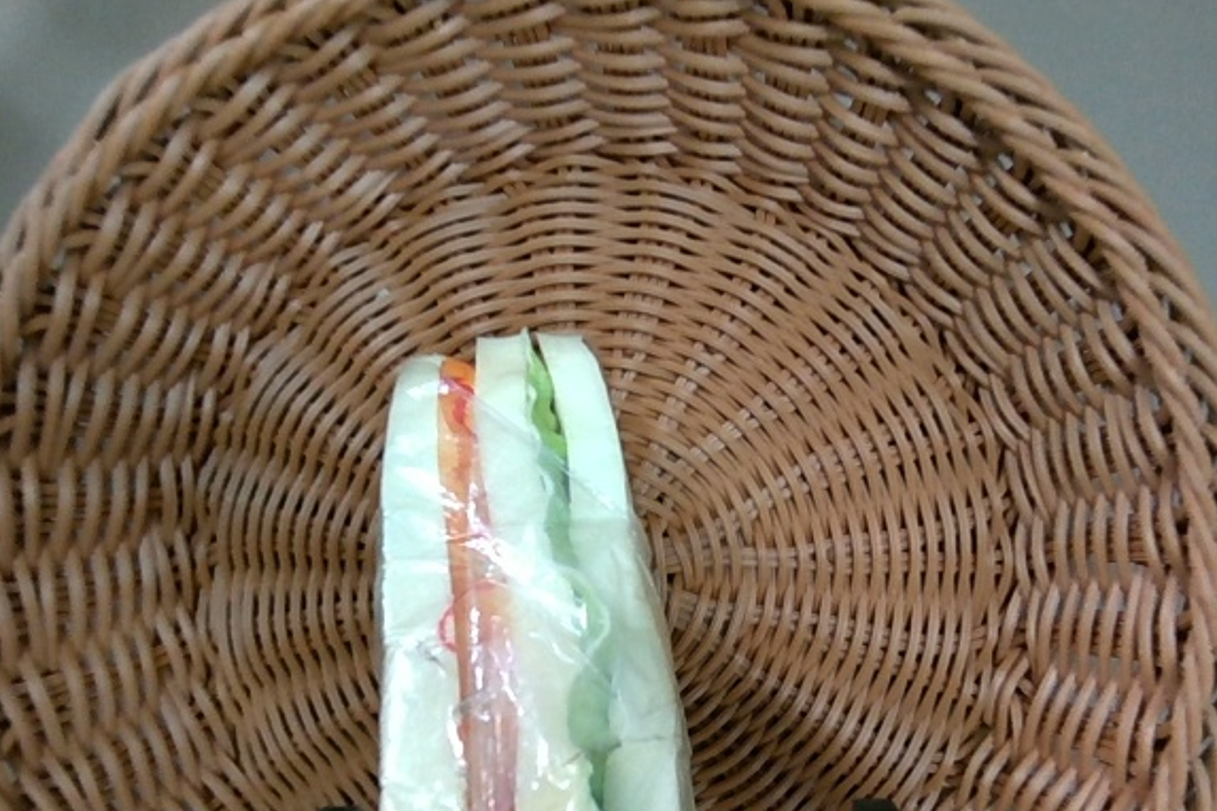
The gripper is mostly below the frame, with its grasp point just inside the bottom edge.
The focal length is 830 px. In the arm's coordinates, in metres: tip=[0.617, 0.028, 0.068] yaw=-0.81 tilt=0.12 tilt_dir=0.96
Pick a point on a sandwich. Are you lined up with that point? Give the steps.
Sandwich: at (519, 691)
Spot straight below the gripper: (603, 776)
Gap right in the image ≈ -0.011 m
Gap up in the image ≈ 0.025 m
Image right, in the arm's axes = (cos(yaw), sin(yaw)) = (cos(-0.81), sin(-0.81)) = (0.689, -0.724)
Image up, in the arm's axes = (-sin(yaw), cos(yaw)) = (0.724, 0.689)
Move = gap right × image right + gap up × image up = -0.011 × (0.689, -0.724) + 0.025 × (0.724, 0.689) = (0.011, 0.025) m
New position = tip + move = (0.617, 0.028) + (0.011, 0.025) = (0.628, 0.053) m
Length of the move = √(0.011² + 0.025²) = 0.027 m
Lined up (within 0.02 m)? 0.027 ≥ 0.02, so no
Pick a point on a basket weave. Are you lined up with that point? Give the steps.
Basket weave: at (935, 419)
Spot straight below the gripper: (603, 776)
Gap right in the image ≈ 0.083 m
Gap up in the image ≈ 0.074 m
Image right, in the arm's axes = (cos(yaw), sin(yaw)) = (cos(-0.81), sin(-0.81)) = (0.689, -0.724)
Image up, in the arm's axes = (-sin(yaw), cos(yaw)) = (0.724, 0.689)
Move = gap right × image right + gap up × image up = 0.083 × (0.689, -0.724) + 0.074 × (0.724, 0.689) = (0.111, -0.009) m
New position = tip + move = (0.617, 0.028) + (0.111, -0.009) = (0.728, 0.019) m
Length of the move = √(0.111² + (-0.009)²) = 0.111 m
Lined up (within 0.02 m)? 0.111 ≥ 0.02, so no
